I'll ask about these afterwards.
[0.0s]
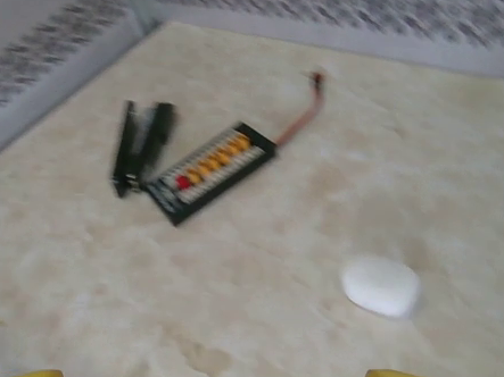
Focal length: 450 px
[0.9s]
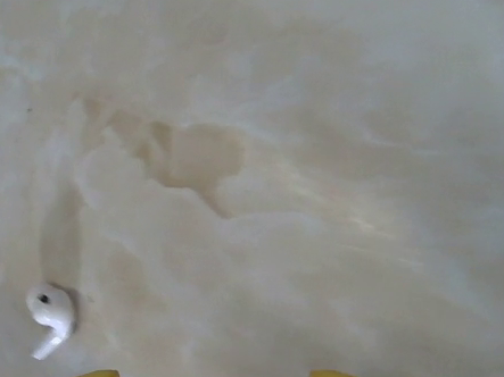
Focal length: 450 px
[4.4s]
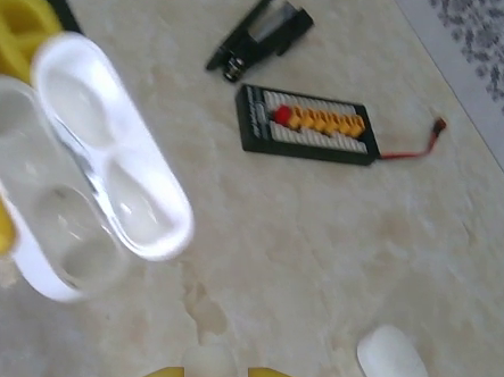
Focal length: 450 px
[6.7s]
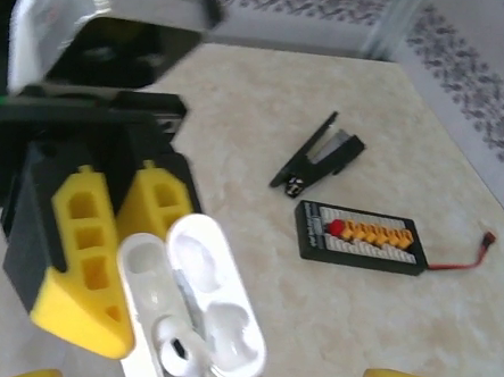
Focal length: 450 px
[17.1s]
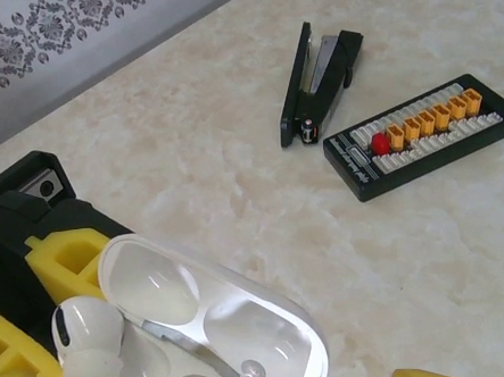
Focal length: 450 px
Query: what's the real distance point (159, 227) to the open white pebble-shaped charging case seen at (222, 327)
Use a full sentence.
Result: The estimated distance from the open white pebble-shaped charging case seen at (222, 327) to point (159, 227) is 31.5cm.
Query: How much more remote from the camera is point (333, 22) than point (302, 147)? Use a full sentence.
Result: How much farther point (333, 22) is than point (302, 147) from the camera: 12.0cm.
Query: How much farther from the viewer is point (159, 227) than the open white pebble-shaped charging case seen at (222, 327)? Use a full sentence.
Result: From the camera, point (159, 227) is more distant than the open white pebble-shaped charging case seen at (222, 327) by 30.6cm.
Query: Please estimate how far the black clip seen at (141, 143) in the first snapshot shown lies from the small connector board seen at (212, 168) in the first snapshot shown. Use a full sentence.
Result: The straight-line distance between the black clip seen at (141, 143) in the first snapshot shown and the small connector board seen at (212, 168) in the first snapshot shown is 11.2cm.
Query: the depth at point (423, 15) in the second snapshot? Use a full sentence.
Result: The distance from the camera to point (423, 15) in the second snapshot comes out to 13.3cm.
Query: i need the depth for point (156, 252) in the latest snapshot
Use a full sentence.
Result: The camera sees point (156, 252) in the latest snapshot at a depth of 10.4cm.
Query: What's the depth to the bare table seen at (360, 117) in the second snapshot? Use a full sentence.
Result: The bare table seen at (360, 117) in the second snapshot is at a depth of 13.7cm.
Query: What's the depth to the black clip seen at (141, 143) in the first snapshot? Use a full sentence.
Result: From where the picture was taken, the black clip seen at (141, 143) in the first snapshot is about 55.5cm away.
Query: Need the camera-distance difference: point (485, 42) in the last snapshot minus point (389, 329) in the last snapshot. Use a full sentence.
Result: The extra depth of point (485, 42) in the last snapshot over point (389, 329) in the last snapshot is 16.5cm.
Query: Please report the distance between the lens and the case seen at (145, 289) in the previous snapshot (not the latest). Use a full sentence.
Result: From the look of it, the case seen at (145, 289) in the previous snapshot (not the latest) is 14.9cm from the camera.
